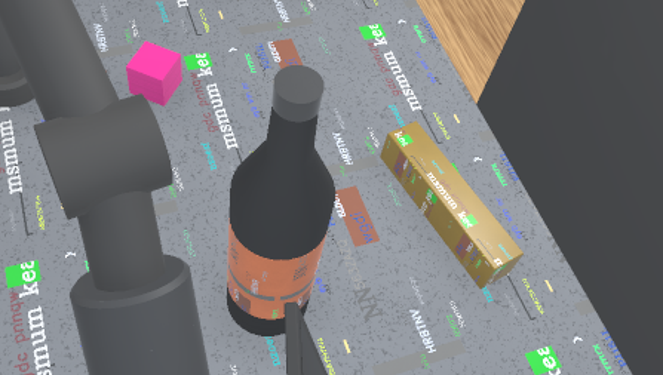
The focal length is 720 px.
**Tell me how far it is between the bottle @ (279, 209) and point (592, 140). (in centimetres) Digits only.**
84.3

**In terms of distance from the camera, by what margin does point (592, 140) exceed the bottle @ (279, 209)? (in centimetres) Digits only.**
69.9

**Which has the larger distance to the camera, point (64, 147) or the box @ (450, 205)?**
box @ (450, 205)

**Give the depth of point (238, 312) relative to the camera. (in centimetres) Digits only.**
62.9

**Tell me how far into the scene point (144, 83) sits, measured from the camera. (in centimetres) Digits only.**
75.6

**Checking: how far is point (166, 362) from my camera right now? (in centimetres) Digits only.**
38.7

